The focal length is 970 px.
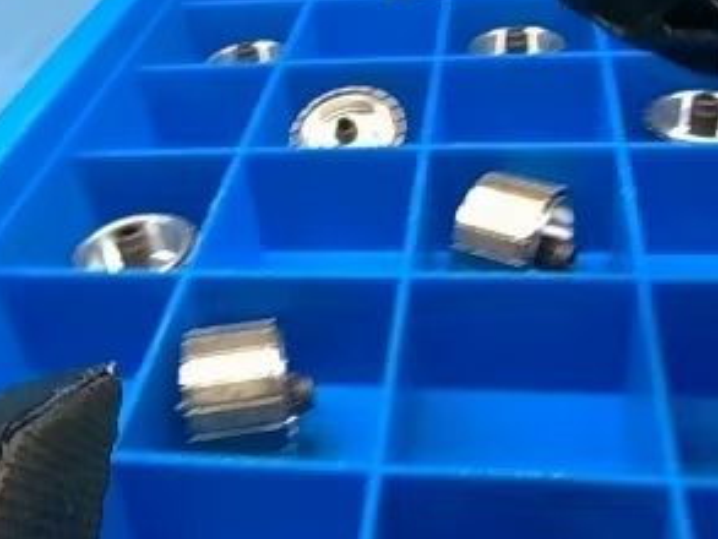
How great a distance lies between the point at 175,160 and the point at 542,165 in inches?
3.84

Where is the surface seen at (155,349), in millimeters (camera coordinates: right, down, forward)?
(-42, 16, 199)

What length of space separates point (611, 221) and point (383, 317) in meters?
0.073

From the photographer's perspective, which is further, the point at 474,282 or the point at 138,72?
the point at 138,72

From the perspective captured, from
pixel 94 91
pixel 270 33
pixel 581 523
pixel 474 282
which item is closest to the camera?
pixel 581 523

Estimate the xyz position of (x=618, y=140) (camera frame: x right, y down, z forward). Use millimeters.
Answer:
(66, -33, 248)

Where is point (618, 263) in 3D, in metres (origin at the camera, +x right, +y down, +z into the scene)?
(0.063, -0.002, 0.238)

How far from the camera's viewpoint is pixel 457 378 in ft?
0.731

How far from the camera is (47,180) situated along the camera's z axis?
24.9 centimetres

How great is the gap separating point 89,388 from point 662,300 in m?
0.140

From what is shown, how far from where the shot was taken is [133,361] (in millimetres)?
232

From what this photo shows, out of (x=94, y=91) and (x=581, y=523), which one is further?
(x=94, y=91)

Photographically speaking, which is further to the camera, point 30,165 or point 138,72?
point 138,72

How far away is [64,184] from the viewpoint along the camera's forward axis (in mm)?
257

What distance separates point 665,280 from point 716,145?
0.185 ft

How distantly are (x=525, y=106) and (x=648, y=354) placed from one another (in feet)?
0.392

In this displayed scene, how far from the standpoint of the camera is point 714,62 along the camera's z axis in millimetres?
159

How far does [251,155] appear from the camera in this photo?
259 mm

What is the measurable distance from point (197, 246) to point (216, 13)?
0.144 metres

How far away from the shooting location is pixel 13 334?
0.230 metres

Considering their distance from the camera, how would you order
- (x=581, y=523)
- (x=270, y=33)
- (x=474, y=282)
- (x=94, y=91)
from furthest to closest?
1. (x=270, y=33)
2. (x=94, y=91)
3. (x=474, y=282)
4. (x=581, y=523)

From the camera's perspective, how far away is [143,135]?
0.307 m

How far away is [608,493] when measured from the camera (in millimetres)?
162
